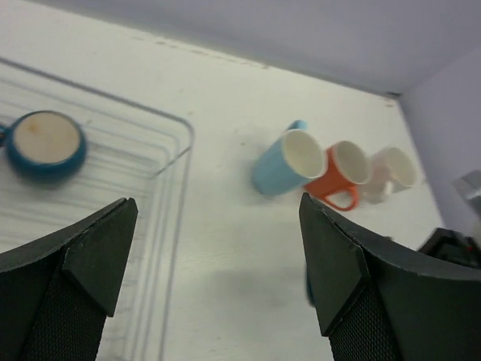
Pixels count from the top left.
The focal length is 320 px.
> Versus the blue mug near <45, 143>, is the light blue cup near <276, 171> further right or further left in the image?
right
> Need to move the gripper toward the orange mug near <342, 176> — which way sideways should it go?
right
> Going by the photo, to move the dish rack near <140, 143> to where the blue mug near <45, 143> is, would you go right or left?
left
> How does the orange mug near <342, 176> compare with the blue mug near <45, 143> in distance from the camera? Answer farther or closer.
farther
